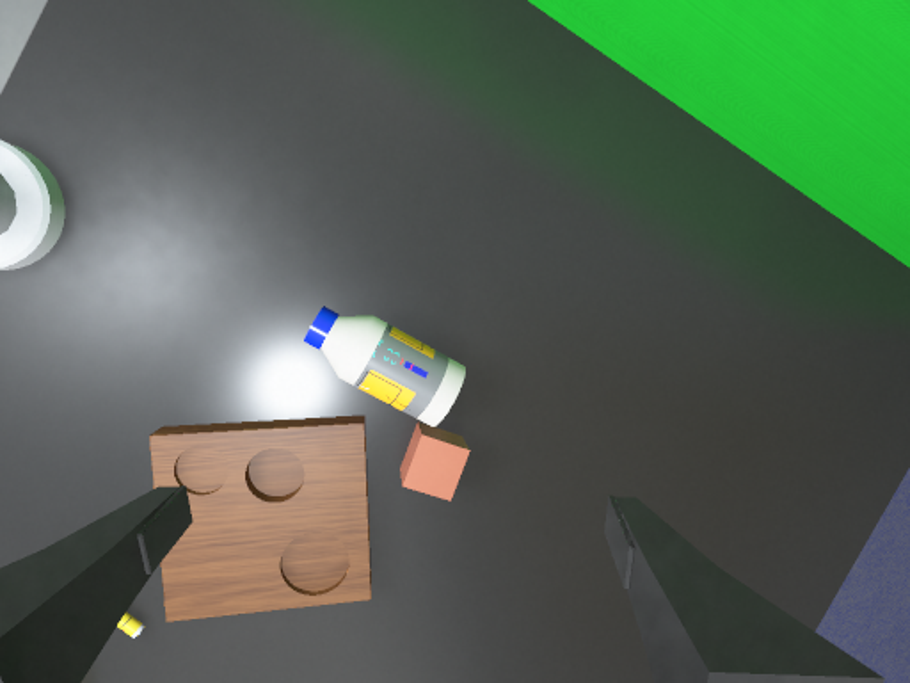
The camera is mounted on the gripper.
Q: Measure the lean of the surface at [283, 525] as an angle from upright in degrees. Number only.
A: 90
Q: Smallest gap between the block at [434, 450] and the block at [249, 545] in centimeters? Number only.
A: 3
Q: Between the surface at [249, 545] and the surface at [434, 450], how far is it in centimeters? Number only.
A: 16
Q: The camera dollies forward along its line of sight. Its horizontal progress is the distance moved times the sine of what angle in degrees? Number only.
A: 11
